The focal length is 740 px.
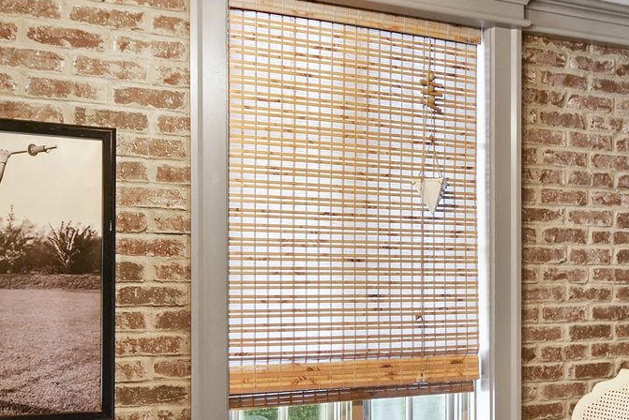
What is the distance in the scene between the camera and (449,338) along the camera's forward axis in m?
2.70

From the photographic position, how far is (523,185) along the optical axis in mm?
2772

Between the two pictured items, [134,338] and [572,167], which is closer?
[134,338]

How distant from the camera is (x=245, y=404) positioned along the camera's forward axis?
2.49 meters

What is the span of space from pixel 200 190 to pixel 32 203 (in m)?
0.47

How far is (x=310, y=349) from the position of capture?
8.37ft

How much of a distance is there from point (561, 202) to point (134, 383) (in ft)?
5.50

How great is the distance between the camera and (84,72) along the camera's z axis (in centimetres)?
243

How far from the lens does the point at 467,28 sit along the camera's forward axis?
111 inches

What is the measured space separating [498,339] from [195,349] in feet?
3.56

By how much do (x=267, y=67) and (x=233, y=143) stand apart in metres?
0.29

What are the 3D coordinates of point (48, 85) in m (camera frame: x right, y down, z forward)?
(-0.76, -0.36, 2.41)

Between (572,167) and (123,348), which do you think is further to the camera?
(572,167)

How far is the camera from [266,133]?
2577mm

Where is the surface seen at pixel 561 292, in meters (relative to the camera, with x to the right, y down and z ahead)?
(0.98, 0.33, 2.78)

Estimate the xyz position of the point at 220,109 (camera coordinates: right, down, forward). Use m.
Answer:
(-0.28, -0.31, 2.49)

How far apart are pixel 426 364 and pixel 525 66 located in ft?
3.96

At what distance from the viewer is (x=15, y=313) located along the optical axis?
7.49 feet

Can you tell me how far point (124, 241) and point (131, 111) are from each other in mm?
403

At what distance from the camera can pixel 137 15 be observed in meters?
2.48

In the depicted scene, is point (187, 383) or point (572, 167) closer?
point (187, 383)
